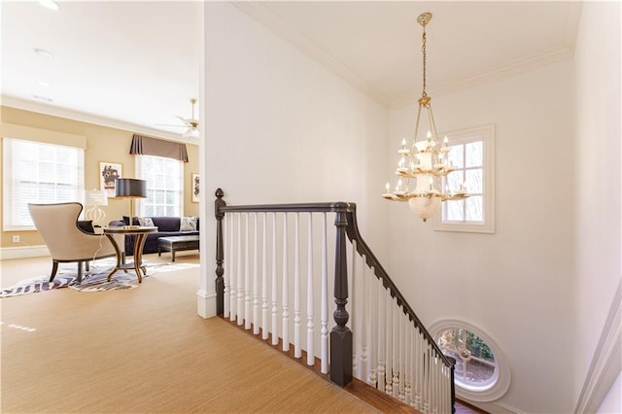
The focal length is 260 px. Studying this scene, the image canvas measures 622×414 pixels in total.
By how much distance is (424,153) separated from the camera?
249cm

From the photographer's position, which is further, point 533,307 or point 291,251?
point 533,307

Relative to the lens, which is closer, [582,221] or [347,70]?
[582,221]

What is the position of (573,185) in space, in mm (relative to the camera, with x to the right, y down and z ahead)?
(3096, -258, 3117)

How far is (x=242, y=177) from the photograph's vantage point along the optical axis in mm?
2412

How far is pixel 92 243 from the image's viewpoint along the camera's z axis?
3.29 meters

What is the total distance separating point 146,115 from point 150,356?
225 inches

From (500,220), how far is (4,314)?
5.45m

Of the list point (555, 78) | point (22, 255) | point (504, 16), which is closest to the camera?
point (504, 16)

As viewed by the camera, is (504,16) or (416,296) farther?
(416,296)

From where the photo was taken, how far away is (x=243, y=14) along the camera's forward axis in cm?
248

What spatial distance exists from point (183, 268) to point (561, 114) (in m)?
5.62

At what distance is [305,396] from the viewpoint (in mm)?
1272

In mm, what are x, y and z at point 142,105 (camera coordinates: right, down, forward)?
(-3329, -2005, 5227)

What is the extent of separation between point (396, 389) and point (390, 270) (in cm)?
281

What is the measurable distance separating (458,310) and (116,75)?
6.32 m

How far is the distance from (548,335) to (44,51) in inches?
291

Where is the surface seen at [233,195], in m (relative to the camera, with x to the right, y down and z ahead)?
(-0.69, -0.10, 2.35)

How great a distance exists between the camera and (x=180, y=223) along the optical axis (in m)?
6.58

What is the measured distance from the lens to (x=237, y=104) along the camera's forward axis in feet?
7.82

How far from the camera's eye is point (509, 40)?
3070 mm

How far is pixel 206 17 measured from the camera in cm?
219

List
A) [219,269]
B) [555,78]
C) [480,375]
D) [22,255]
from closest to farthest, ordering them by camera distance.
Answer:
[219,269]
[555,78]
[480,375]
[22,255]
